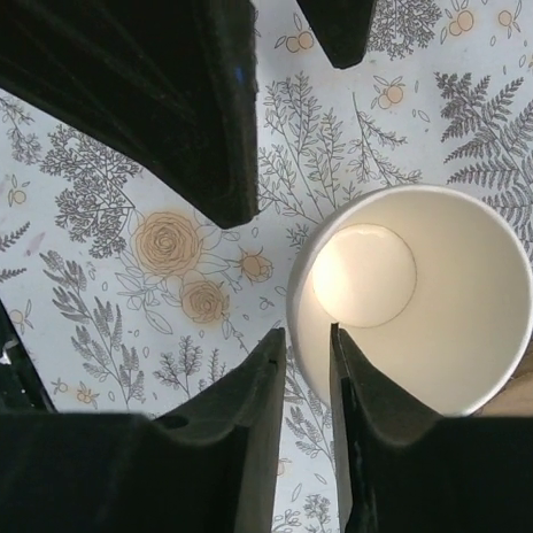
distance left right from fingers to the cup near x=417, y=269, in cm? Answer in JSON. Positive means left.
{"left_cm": -5.7}
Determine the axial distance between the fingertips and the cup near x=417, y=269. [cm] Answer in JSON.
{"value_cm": 7.6}
